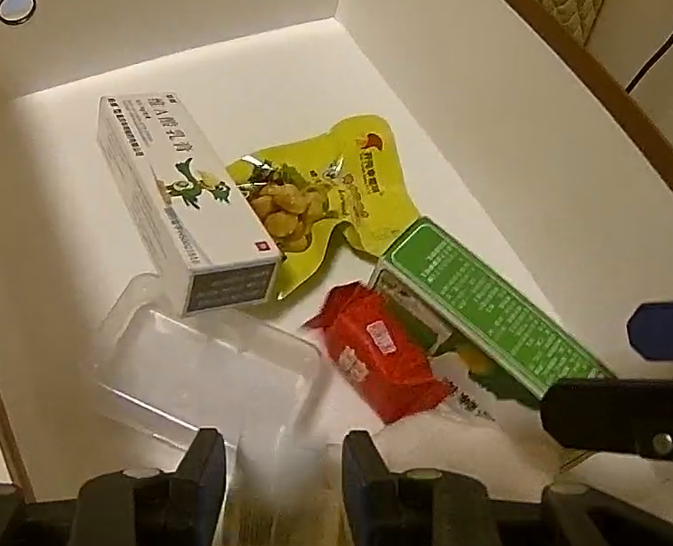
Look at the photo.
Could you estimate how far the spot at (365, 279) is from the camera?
31.5 cm
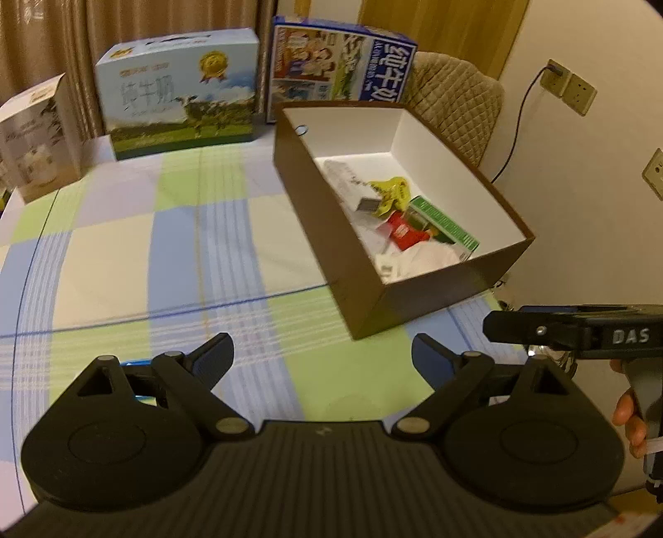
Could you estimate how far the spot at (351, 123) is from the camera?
50.2 cm
